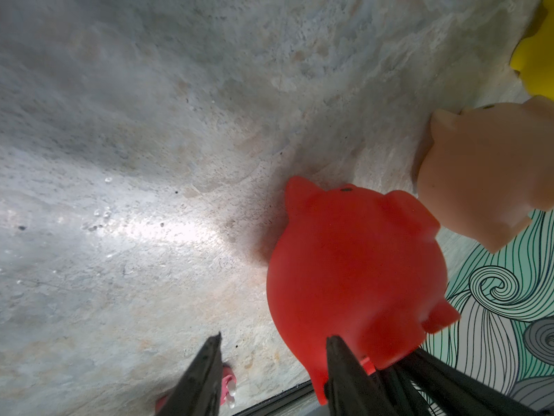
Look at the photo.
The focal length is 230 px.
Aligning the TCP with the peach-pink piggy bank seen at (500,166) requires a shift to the right.
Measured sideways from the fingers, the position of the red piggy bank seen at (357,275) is forty-three millimetres right.
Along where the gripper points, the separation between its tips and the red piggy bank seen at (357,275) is thirty-one millimetres.
